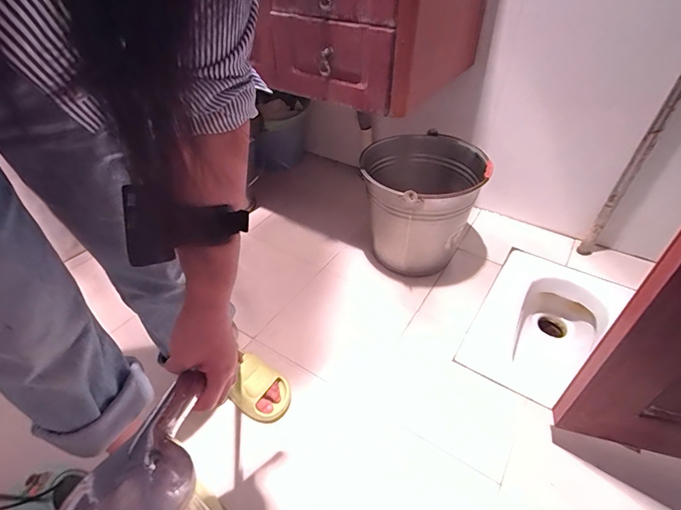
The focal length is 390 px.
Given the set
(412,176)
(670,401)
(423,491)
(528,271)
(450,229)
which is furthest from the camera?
(412,176)

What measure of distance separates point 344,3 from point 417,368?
821 millimetres

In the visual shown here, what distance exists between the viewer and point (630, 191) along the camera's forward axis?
3.233 ft

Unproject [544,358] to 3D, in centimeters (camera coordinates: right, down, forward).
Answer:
(62.6, 31.9, 119.6)

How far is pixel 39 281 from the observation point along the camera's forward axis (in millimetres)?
434

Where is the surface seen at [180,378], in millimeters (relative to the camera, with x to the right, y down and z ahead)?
(-156, 120, 380)

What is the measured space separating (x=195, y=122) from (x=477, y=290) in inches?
38.45

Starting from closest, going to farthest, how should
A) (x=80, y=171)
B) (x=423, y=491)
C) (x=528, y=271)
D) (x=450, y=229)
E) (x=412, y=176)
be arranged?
(x=80, y=171) → (x=423, y=491) → (x=450, y=229) → (x=528, y=271) → (x=412, y=176)

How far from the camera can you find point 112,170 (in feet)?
1.53

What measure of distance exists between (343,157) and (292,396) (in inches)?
43.10

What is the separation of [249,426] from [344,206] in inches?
47.40

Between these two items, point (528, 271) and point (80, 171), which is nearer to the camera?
point (80, 171)

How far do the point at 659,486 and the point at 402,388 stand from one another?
0.50m

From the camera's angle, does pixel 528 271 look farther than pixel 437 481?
Yes

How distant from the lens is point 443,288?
1121 mm

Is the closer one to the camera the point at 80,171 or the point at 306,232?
the point at 80,171

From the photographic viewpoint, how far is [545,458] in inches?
29.36

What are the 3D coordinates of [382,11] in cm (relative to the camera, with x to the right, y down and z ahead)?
(8.2, -47.4, 75.9)

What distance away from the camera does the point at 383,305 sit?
1074 mm

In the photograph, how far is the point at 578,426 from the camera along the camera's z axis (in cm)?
71.2

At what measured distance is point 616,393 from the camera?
0.65 meters

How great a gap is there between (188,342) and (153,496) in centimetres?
13.5

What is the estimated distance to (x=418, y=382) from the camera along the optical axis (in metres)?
0.89
